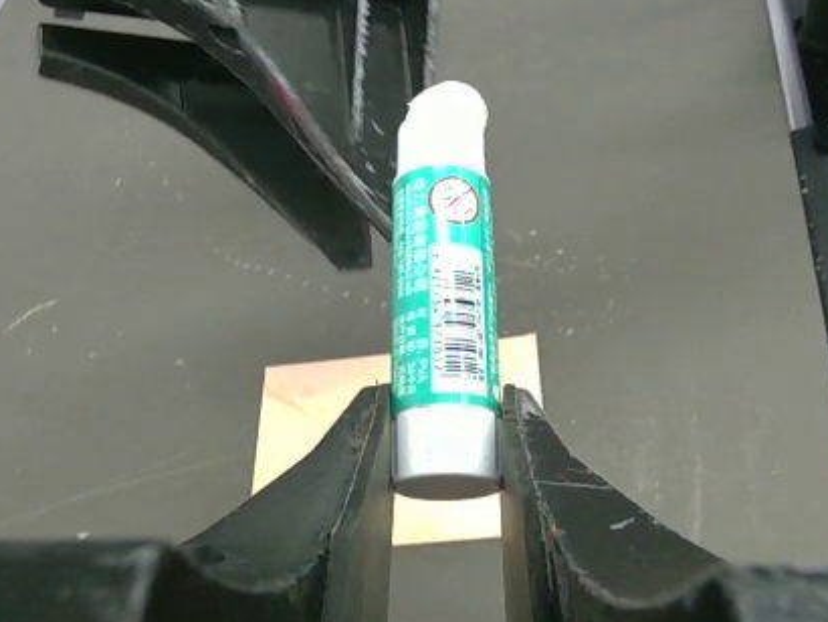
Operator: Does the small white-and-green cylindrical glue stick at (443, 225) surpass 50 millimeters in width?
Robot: nope
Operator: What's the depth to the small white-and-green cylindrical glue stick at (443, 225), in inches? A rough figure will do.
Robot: Approximately 6 inches.
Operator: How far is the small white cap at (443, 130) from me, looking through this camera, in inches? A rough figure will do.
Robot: I'd estimate 6 inches.
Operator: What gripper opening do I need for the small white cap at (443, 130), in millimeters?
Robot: Looks like 17 millimeters.
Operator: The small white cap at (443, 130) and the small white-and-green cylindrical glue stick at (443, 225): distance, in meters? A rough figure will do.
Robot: ~0.02 meters
